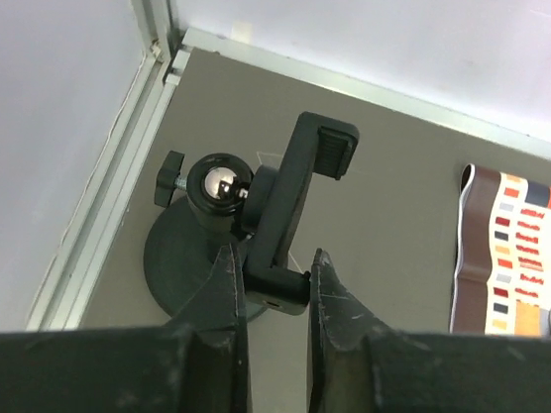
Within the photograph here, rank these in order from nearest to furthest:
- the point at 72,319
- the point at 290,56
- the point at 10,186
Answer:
the point at 10,186 < the point at 72,319 < the point at 290,56

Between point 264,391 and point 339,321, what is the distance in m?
0.241

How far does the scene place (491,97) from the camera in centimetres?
37.3

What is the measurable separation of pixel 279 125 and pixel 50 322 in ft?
0.810

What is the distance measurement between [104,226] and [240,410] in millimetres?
284

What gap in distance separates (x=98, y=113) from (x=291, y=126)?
0.167m

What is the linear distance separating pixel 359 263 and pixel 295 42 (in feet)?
0.716

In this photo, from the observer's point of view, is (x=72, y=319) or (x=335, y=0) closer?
(x=72, y=319)

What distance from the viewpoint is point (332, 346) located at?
6.1 cm

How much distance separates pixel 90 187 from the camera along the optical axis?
324mm

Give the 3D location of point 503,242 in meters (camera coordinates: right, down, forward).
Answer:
(0.211, 0.033, 0.352)

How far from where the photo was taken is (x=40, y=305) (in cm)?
28.9

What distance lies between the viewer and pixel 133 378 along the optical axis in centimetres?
3.2

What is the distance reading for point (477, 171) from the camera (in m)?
0.358

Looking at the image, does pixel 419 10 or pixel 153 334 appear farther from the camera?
pixel 419 10

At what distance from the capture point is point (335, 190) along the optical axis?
1.140ft

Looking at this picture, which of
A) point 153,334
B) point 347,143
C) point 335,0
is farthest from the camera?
point 335,0

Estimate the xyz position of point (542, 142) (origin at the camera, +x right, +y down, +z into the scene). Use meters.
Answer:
(0.280, -0.068, 0.398)

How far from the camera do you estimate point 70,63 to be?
26.5 centimetres

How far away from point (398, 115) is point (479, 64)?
0.265 ft

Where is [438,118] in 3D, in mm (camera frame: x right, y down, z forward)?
(165, -89, 389)

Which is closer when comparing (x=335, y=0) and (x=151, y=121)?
(x=335, y=0)

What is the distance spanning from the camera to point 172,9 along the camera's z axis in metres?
0.368
